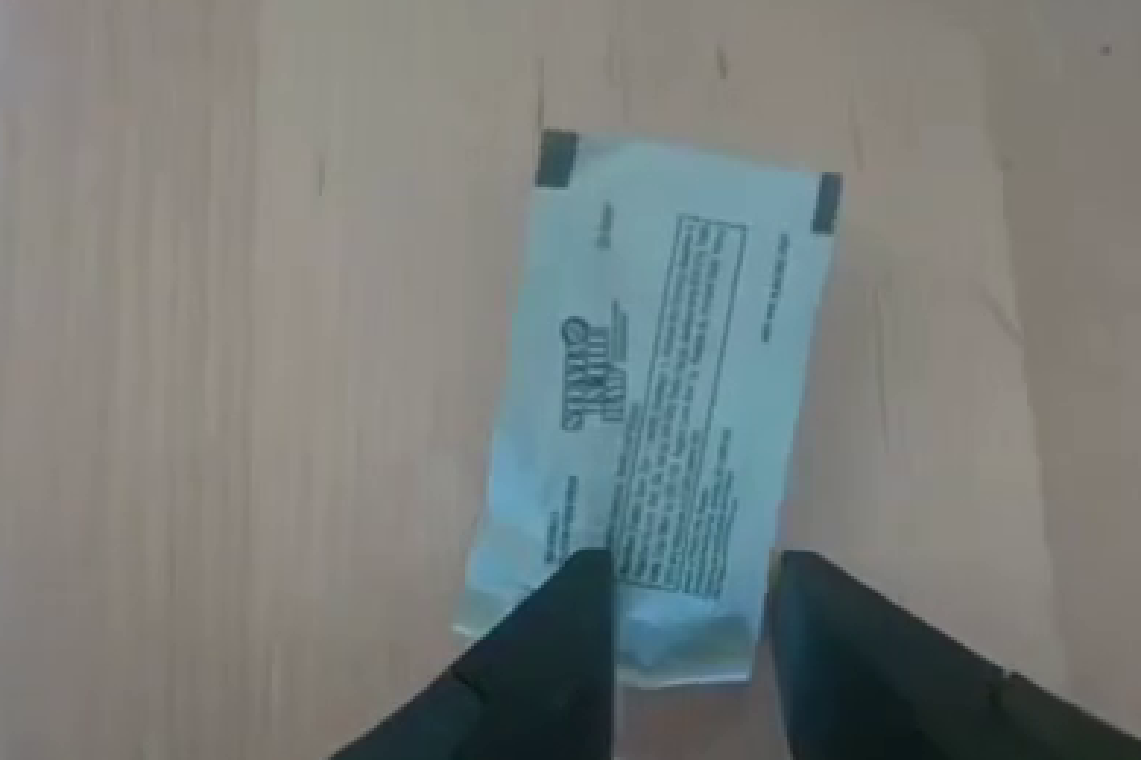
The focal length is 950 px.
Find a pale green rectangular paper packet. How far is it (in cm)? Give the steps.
Pixel: (680, 235)
Edges: (618, 581), (695, 149)
Span in the image = √((695 - 618)² + (581 - 149)²) = 439 px
Actual span ≈ 4.8 cm
Distance from the camera = focal length · actual span / span in the image = 950 · 4.8 / 439 = 10.4 cm
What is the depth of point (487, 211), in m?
0.12
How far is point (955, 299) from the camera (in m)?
0.11
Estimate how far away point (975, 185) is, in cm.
11.6
